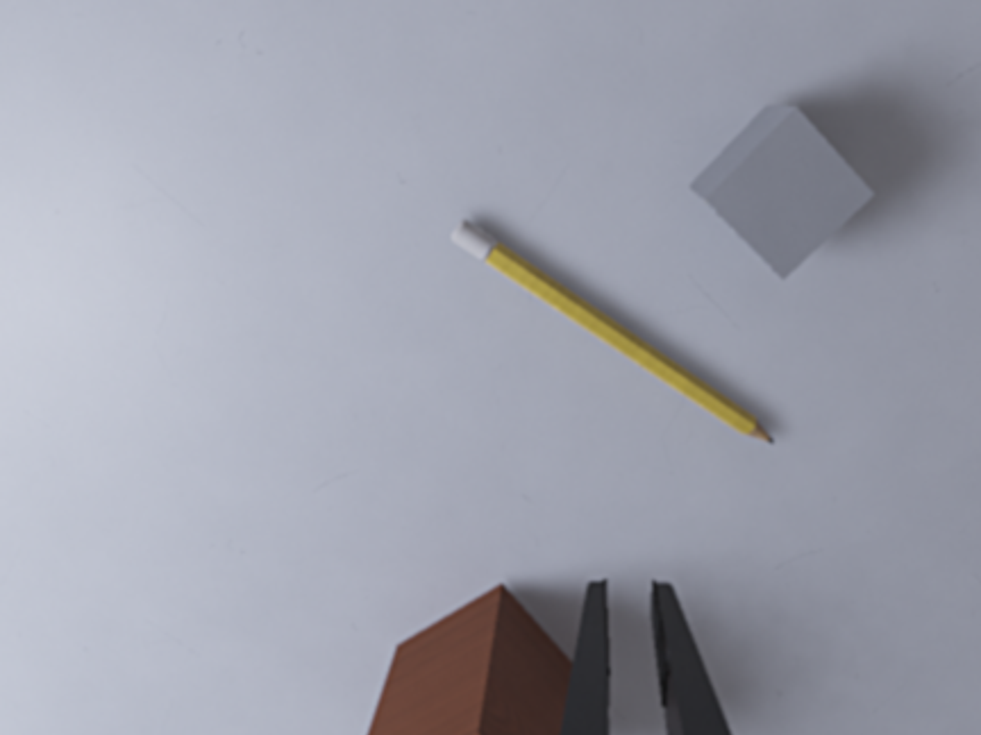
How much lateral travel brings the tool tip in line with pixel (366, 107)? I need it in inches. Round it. Roughly 3 inches left for pixel (366, 107).
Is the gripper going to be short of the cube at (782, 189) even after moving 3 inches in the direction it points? Yep
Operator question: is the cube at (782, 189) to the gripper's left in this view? Nope
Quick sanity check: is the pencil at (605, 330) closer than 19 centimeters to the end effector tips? Yep
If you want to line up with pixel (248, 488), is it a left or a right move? For pixel (248, 488), it's left.
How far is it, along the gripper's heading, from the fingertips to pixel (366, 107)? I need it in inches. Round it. It's 5 inches.
